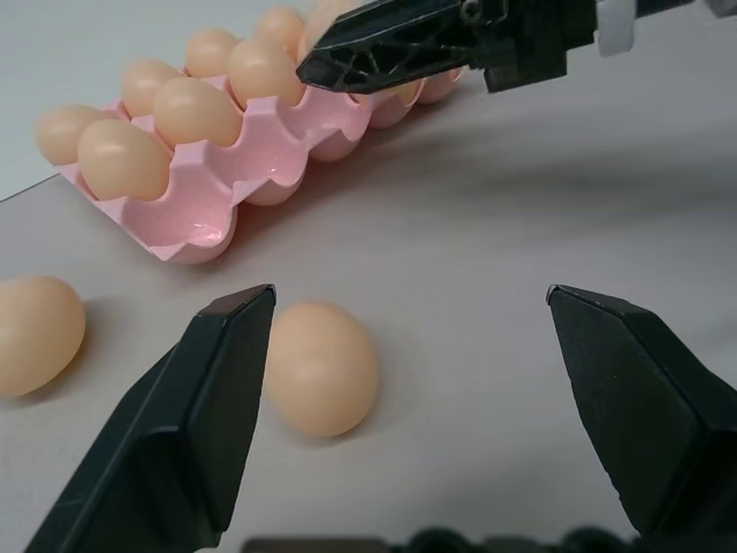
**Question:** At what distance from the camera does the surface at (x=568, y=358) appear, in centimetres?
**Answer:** 9.8 centimetres

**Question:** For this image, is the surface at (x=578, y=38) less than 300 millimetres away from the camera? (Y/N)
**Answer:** Y

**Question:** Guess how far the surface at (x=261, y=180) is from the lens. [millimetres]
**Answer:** 199 millimetres

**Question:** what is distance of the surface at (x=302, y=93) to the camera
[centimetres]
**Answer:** 25.3 centimetres

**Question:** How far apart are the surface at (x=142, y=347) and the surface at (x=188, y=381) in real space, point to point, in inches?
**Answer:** 5.4 inches

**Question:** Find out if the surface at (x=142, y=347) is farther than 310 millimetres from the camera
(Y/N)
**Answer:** N

